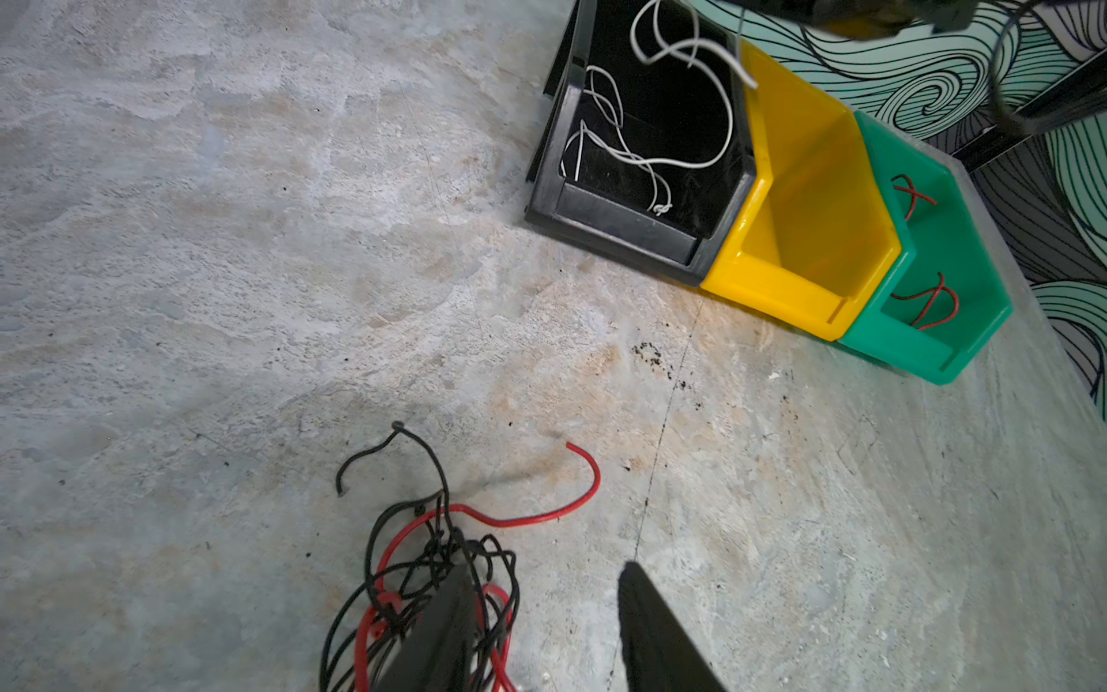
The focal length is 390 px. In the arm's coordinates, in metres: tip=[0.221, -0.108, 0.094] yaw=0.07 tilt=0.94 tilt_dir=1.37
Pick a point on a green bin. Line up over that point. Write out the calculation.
Green bin: at (982, 281)
Going straight down, the gripper lands at: (469, 566)
Gap right in the image ~ 0.371 m
Gap up in the image ~ 0.182 m
Image right, in the arm's axes = (cos(yaw), sin(yaw)) = (cos(0.07), sin(0.07)) = (0.998, 0.070)
Image up, in the arm's axes = (-sin(yaw), cos(yaw)) = (-0.070, 0.998)
Move = gap right * image right + gap up * image up = 0.371 * (0.998, 0.070) + 0.182 * (-0.070, 0.998) = (0.358, 0.208) m
Target = tip + move = (0.221, -0.108) + (0.358, 0.208) = (0.579, 0.100) m
Distance to move = sqrt(0.358**2 + 0.208**2) = 0.414 m
Lined up already (within 0.02 m)? 0.414 >= 0.02, so no
